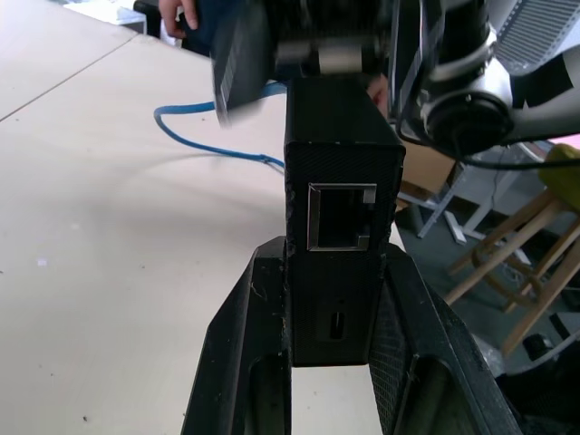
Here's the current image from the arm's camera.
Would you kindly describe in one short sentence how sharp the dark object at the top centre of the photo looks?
It looks strongly blurred.
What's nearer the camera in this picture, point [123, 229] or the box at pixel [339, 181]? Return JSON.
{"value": "box at pixel [339, 181]"}
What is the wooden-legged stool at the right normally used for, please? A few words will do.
Sitting on
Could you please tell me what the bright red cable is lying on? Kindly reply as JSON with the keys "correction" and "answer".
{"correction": "The cable is blue, not red.", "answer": "It is lying on a pale tabletop."}
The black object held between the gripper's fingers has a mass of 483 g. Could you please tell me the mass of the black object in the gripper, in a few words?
483 g
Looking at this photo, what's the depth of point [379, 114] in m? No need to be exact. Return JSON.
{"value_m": 0.08}
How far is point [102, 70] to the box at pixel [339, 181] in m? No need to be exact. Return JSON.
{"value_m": 0.44}
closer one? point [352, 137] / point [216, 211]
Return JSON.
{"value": "point [352, 137]"}
